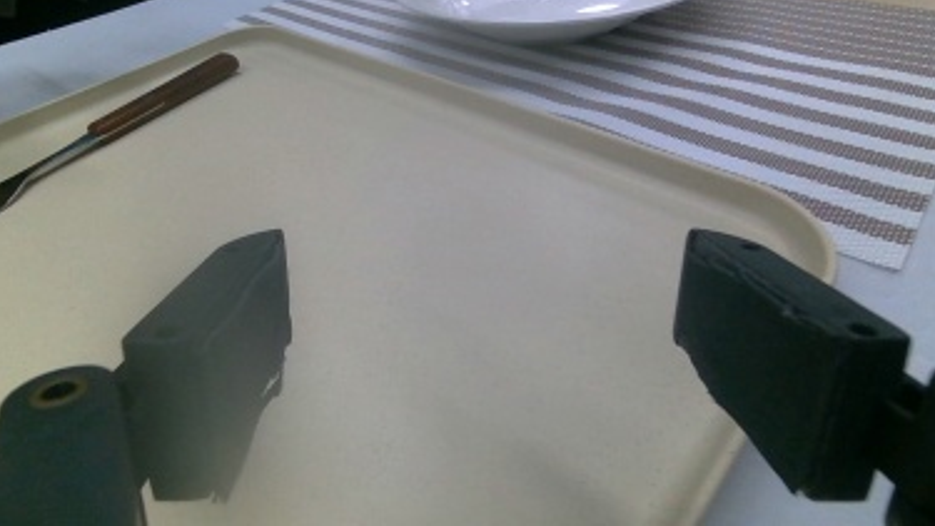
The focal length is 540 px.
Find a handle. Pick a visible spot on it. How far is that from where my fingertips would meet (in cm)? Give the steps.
Where the fingertips would meet: pixel (477, 268), depth ≈ 11.2 cm
Handle: pixel (218, 68), depth ≈ 33.7 cm
Ahead = object depth − fingertip depth = 33.7 − 11.2 = 22.5 cm
Right of the fingertips ≈ -14.4 cm
Down from the fingertips ≈ -10.8 cm
Distance = √(ahead² + right² + down²) = √(22.5² + (-14.4)² + (-10.8)²) = 28.8 cm
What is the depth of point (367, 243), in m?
0.211
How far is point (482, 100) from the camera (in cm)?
26.6
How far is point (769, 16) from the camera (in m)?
0.327
